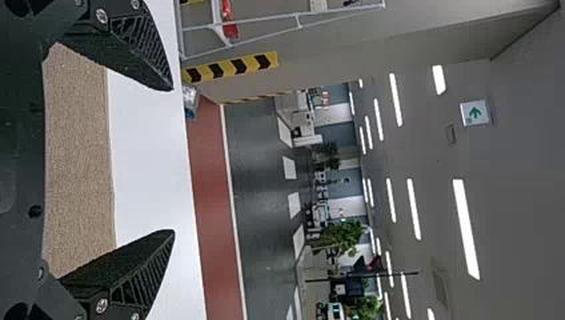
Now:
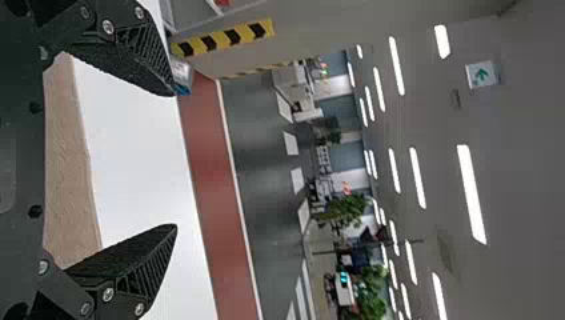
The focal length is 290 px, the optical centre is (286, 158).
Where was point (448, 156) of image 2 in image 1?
[444, 190]
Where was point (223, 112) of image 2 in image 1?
[224, 135]
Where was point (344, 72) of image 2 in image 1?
[345, 101]
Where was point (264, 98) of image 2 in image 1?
[265, 122]
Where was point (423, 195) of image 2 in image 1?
[418, 226]
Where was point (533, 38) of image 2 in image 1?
[522, 83]
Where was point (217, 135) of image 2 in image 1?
[218, 157]
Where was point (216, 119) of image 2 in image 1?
[218, 141]
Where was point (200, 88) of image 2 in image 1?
[205, 112]
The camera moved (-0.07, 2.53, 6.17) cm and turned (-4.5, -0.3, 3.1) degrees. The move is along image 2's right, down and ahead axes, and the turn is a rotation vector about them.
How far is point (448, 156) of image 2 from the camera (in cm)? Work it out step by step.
Same point in image 1: (444, 190)
Lens distortion: small
With the camera's turn undone = (444, 190) rotated by (4.5, 0.3, -3.1) degrees = (446, 159)
Shift in y = 159 - 156 = 3 px, too small to triangulate
Depth by eye ≈ 428.0 cm
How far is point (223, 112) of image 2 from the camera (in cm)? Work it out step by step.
Same point in image 1: (224, 135)
Lens distortion: small
With the camera's turn undone = (224, 135) rotated by (4.5, 0.3, -3.1) degrees = (223, 115)
Shift in y = 115 - 112 = 3 px, too small to triangulate
Depth by eye ≈ 338.1 cm
